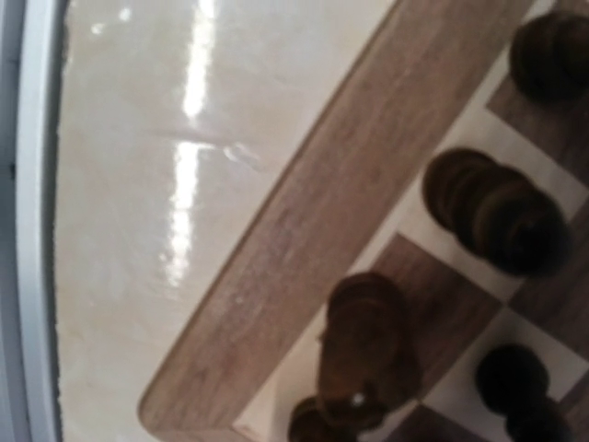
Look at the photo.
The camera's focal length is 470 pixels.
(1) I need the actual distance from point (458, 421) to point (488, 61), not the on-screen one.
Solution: Best guess: 8.2 centimetres.
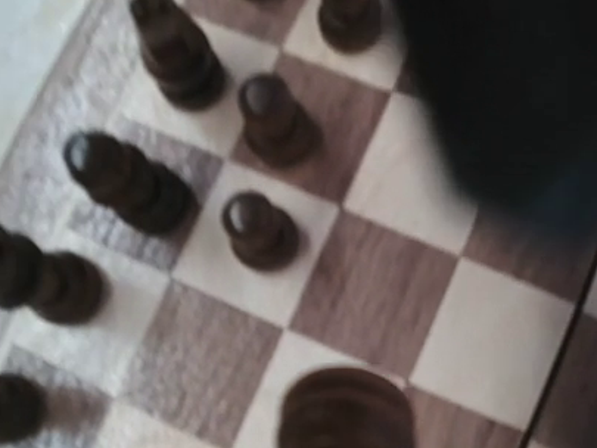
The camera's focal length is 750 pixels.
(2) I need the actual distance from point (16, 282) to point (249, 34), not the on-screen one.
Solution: Best guess: 8.6 centimetres.
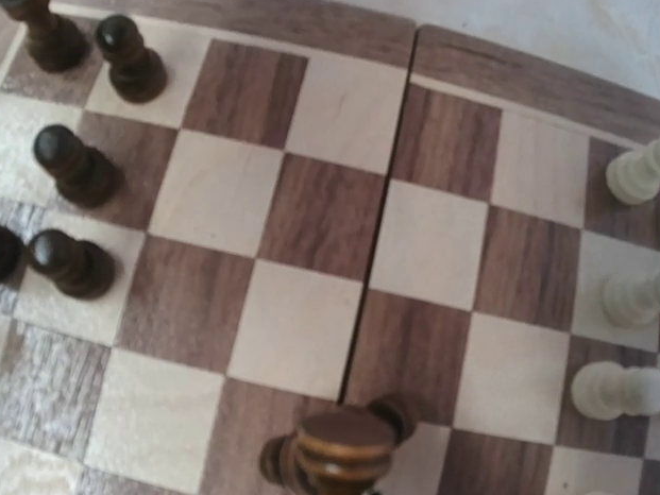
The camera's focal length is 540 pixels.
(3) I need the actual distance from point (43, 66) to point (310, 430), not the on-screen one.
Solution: Best guess: 13.1 centimetres.
